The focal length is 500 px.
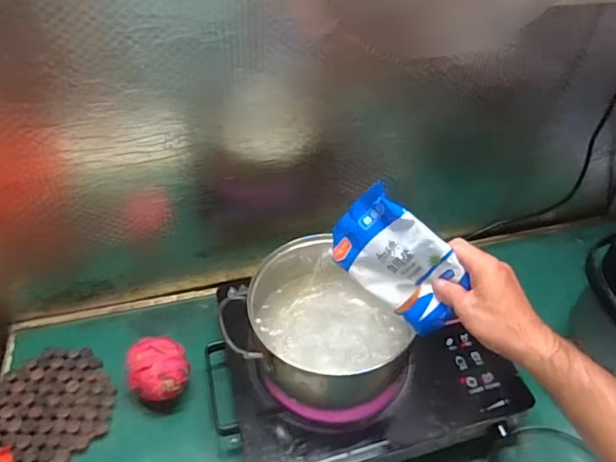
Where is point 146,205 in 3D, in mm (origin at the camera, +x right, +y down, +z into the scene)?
(-254, -43, 805)

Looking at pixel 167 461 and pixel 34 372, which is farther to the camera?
pixel 34 372

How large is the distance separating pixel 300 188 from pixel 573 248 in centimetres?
66.8

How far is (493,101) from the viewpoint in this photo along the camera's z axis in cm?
90.4

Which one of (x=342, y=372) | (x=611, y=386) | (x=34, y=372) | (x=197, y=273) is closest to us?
(x=611, y=386)

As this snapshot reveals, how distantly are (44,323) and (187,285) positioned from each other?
0.753ft

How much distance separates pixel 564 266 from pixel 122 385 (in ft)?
3.114

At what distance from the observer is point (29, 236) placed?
0.776 meters

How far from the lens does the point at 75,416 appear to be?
2.423 ft

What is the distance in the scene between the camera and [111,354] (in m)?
0.804

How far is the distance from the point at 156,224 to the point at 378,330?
392 millimetres

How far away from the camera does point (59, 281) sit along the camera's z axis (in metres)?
0.835

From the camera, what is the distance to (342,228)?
571 mm

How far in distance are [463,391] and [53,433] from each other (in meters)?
0.561

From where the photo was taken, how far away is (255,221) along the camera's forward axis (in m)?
0.930

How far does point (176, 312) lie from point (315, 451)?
0.354 metres

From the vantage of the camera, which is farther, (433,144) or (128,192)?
(433,144)

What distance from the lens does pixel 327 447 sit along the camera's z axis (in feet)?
2.153

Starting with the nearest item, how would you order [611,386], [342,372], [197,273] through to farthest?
1. [611,386]
2. [342,372]
3. [197,273]

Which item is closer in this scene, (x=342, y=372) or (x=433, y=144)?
(x=342, y=372)

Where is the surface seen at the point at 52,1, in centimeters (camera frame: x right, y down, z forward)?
(-27.8, -25.2, 53.7)

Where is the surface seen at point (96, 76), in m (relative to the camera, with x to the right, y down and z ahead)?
(-0.257, -0.191, 0.608)

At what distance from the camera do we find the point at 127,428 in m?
0.727
